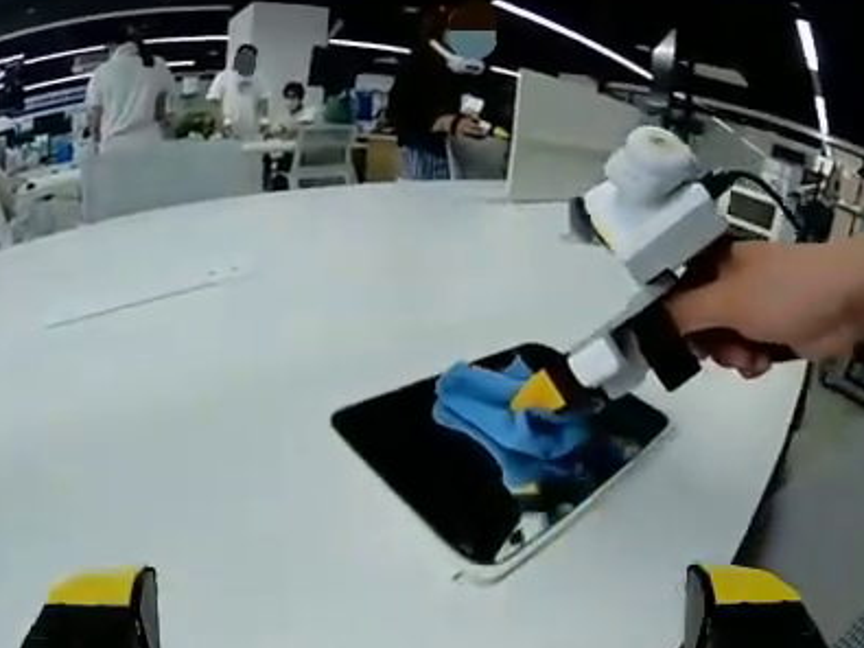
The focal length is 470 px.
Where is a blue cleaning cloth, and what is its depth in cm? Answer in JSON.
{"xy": [536, 445], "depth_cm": 30.3}
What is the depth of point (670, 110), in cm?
150.0
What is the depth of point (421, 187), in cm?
125.7
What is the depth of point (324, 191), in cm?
116.2
